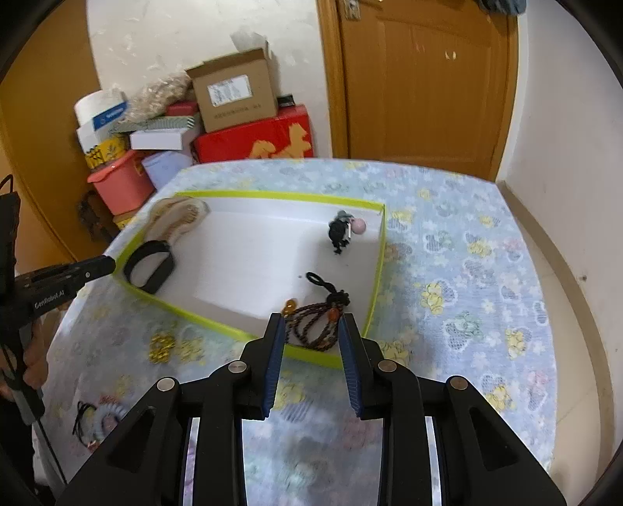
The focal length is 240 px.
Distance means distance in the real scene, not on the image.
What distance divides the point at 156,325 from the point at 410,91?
3.343ft

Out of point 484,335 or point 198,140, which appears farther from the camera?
point 198,140

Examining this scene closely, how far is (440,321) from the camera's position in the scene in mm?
167

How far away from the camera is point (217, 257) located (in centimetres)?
23.9

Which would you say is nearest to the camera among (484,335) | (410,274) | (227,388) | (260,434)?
(227,388)

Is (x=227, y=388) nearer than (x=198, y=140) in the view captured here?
Yes

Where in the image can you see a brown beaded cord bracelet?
(335,300)

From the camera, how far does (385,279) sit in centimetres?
20.1

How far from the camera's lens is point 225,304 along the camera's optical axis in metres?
0.200

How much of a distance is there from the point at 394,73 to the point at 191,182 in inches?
31.34

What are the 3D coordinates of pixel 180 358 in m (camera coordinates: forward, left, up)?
(0.169, 0.110, -0.082)

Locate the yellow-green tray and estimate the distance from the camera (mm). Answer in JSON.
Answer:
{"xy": [272, 194], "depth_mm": 252}

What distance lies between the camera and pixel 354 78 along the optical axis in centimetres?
65.9

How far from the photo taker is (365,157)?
0.918 meters

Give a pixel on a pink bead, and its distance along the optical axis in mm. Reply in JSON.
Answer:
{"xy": [358, 226], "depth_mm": 230}

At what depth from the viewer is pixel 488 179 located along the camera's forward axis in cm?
98.9

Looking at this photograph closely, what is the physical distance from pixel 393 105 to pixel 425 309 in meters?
0.879

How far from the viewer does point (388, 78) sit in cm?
65.4

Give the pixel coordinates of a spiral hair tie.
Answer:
(109,418)

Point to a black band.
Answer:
(150, 266)

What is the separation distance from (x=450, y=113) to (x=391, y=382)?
1105 mm

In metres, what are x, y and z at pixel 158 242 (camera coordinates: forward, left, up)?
(0.231, 0.173, 0.021)
